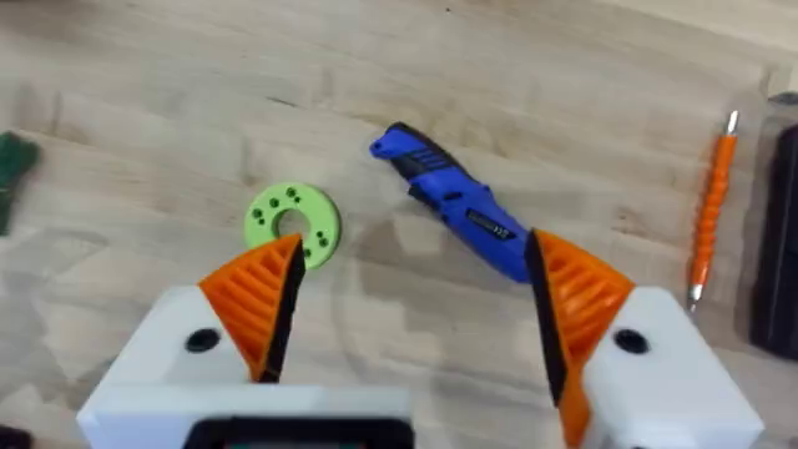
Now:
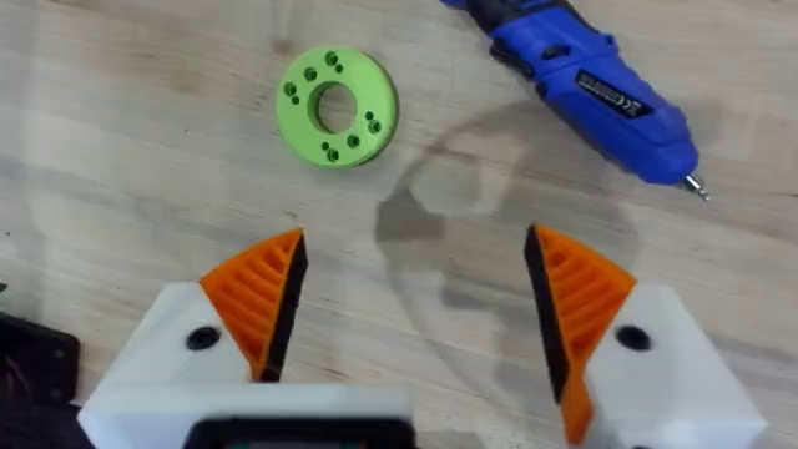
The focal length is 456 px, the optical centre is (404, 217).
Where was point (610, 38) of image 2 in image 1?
[487, 187]
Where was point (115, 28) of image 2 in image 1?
[108, 160]
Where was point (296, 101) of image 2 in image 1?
[261, 222]
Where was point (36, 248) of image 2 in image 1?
[1, 347]
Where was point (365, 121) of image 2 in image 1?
[317, 238]
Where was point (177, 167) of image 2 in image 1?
[153, 272]
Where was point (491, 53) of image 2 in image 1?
[409, 193]
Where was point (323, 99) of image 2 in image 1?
[282, 221]
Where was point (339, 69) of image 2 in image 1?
[297, 200]
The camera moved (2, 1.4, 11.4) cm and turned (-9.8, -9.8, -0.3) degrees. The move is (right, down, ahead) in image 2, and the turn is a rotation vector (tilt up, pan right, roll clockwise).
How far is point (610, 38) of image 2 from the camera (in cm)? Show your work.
Same point in image 1: (487, 187)
Lens distortion: small
Corrected for the turn = (487, 187) rotated by (9.8, 9.8, 0.3) degrees = (575, 104)
Disparity in y = 104 - 38 = 66 px
Pixels from centre = 104 - 217 = -113 px
Depth = (focal length × move down - pixels from centre × move ahead) / disparity = (456 × 1.4 - (-113) × 11.4) / 66 = (638.4 - (-1288.2)) / 66 = 1926.6 / 66 = 29.2 cm
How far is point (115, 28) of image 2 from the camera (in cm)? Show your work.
Same point in image 1: (108, 160)
Lens distortion: small
Corrected for the turn = (108, 160) rotated by (9.8, 9.8, 0.3) degrees = (201, 86)
Disparity in x = 201 - 115 = 86 px
Pixels from centre = 201 - 404 = -203 px
Depth = (focal length × move right - pixels from centre × move ahead) / disparity = (456 × 2 - (-203) × 11.4) / 86 = (912 - (-2314.2)) / 86 = 3226.2 / 86 = 37.5 cm
